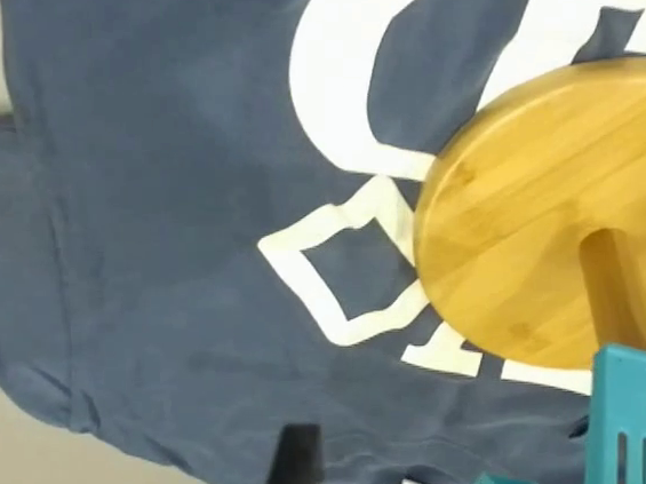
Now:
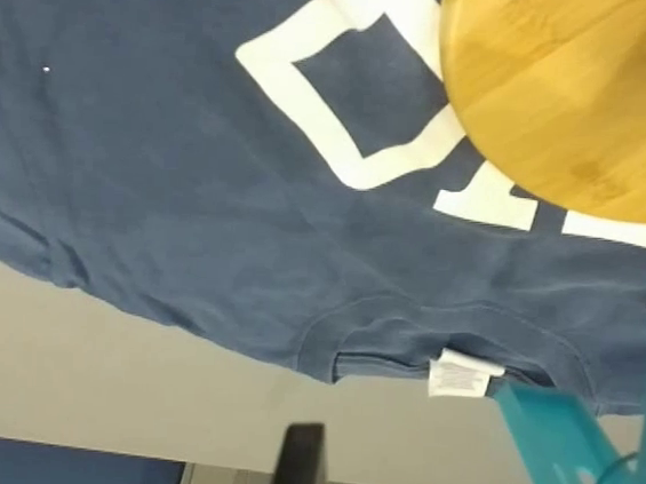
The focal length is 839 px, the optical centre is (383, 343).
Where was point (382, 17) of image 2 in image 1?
[372, 220]
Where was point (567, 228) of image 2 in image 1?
[505, 374]
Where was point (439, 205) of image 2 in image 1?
[406, 357]
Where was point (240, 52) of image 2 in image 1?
[261, 242]
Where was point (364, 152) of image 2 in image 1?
[348, 316]
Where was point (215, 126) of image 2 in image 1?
[233, 297]
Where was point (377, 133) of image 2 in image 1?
[361, 302]
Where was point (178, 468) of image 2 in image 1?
out of view
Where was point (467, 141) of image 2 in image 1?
[430, 307]
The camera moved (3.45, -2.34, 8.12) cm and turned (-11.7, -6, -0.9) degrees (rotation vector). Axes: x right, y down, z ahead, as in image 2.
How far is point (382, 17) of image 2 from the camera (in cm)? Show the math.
In image 1: (372, 220)
Lens distortion: small
Without the rotation = (372, 220) rotated by (11.7, 6, 0.9) degrees = (466, 36)
Shift in x = 466 - 382 = 84 px
Pixels from centre = 466 - 383 = 83 px
Depth = (focal length * move right - pixels from centre * move ahead) / shift = (839 * 3.45 - 83 * 8.12) / 84 = (2894.55 - 673.96) / 84 = 2220.59 / 84 = 26.4 cm
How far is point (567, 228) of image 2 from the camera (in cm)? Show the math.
In image 1: (505, 374)
Lens distortion: small
Without the rotation = (505, 374) rotated by (11.7, 6, 0.9) degrees = (600, 203)
Shift in x = 600 - 567 = 33 px
Pixels from centre = 600 - 383 = 217 px
Depth = (focal length * move right - pixels from centre * move ahead) / shift = (839 * 3.45 - 217 * 8.12) / 33 = (2894.55 - 1762.04) / 33 = 1132.51 / 33 = 34.3 cm
